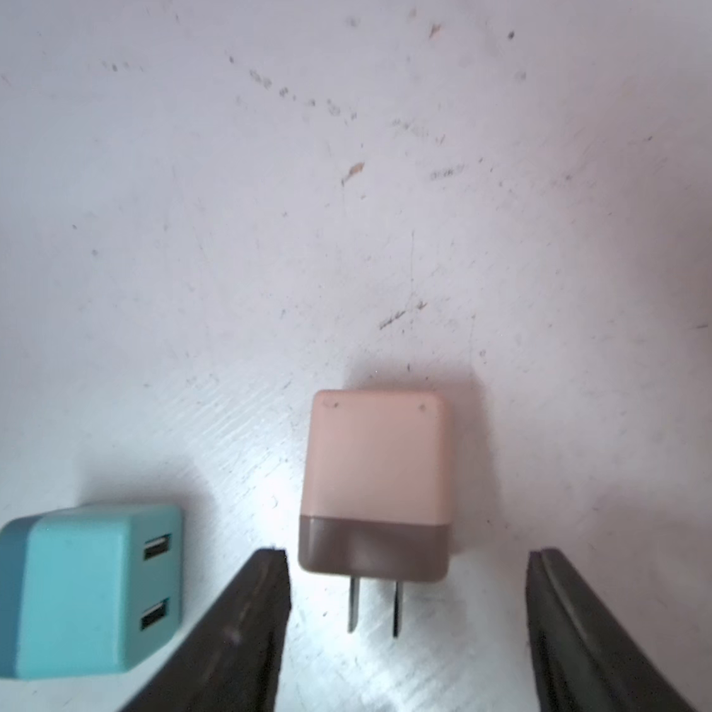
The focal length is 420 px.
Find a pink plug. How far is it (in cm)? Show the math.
Position in the image: (378, 466)
Edge pixels: (301, 505), (452, 516)
Span in the image = √((452 - 301)² + (516 - 505)²) = 151 px
Real span ≈ 4.0 cm
Depth = focal length × real span / span in the image = 420 × 4.0 / 151 = 11.1 cm
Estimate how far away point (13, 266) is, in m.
0.173
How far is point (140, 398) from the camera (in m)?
0.153
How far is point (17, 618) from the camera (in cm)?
11.9
